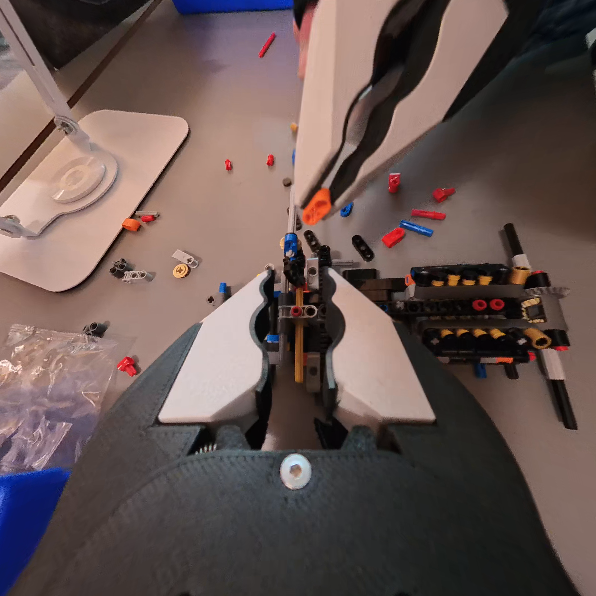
Depth-wise, how much farther is the spot at pixel (98, 183) than the spot at pixel (395, 134)?
Roughly 15.4 centimeters.
what is distance of the spot at pixel (6, 59) to the camera
Roughly 236.0 centimeters.
distance camera the spot at pixel (67, 319)
Roughly 20.8 centimeters.
Which sits in front relative to the camera, the spot at pixel (211, 163) or the spot at pixel (156, 334)?
The spot at pixel (156, 334).
is the camera less than 20 centimeters away from the spot at pixel (309, 84)
Yes.
How far would I have to move to get from the spot at pixel (395, 134) to the spot at pixel (309, 84) in a straight line?
Roughly 3.8 centimeters.
How far is the spot at pixel (211, 163) away from the spot at pixel (98, 183)?
Roughly 11.7 centimeters.
